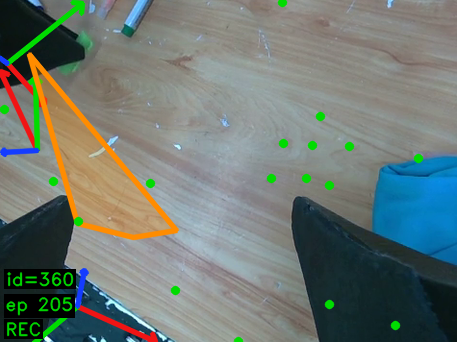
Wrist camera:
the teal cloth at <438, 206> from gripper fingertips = 15.0 cm
